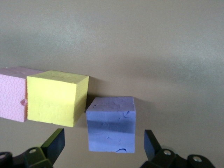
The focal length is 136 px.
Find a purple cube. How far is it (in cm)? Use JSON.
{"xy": [111, 123], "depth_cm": 17.2}
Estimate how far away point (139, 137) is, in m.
0.238
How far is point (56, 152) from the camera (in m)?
0.130
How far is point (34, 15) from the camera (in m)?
0.204
